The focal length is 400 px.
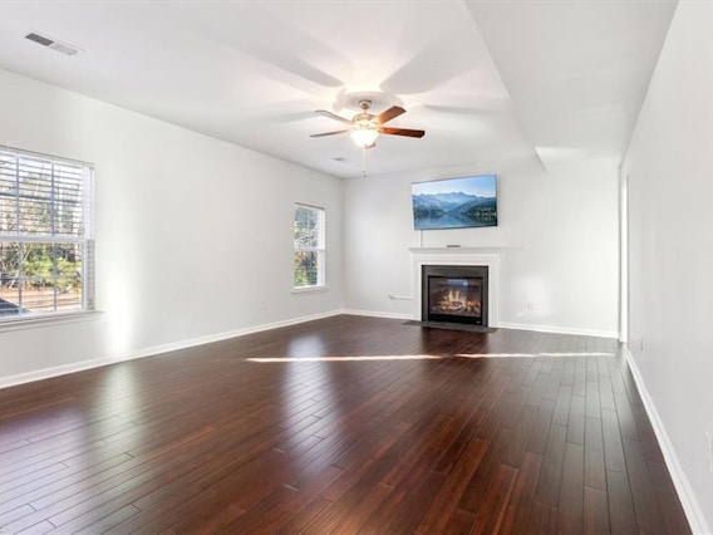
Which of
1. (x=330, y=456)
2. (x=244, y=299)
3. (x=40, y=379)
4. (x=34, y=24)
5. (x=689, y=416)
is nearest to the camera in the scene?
(x=689, y=416)

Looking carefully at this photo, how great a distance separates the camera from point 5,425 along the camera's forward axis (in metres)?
2.74

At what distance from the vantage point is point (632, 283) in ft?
13.4

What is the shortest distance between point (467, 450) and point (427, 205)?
5.31 metres

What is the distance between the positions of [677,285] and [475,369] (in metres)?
2.26

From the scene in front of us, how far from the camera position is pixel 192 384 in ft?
11.8

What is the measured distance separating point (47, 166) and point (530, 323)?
655cm

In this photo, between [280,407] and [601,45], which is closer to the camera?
[601,45]

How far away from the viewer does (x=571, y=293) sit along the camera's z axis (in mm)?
5964

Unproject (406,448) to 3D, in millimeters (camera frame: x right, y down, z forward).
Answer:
(299, 1092, 2378)

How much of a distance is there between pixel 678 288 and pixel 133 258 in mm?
4926

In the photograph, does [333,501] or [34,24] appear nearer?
[333,501]

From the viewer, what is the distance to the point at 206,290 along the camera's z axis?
5.40m

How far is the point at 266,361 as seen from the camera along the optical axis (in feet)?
14.5

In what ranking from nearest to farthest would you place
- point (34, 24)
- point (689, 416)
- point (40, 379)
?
1. point (689, 416)
2. point (34, 24)
3. point (40, 379)

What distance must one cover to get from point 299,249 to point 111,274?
3.26 meters

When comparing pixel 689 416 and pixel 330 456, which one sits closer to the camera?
pixel 689 416

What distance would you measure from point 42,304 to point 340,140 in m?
3.86

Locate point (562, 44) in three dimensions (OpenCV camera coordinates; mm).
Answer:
(1253, -1352, 2386)

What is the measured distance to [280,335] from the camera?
5812 millimetres

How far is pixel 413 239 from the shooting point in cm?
745

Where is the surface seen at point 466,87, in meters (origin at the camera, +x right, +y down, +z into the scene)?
(1.02, -1.68, 3.68)

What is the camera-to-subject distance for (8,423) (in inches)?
109
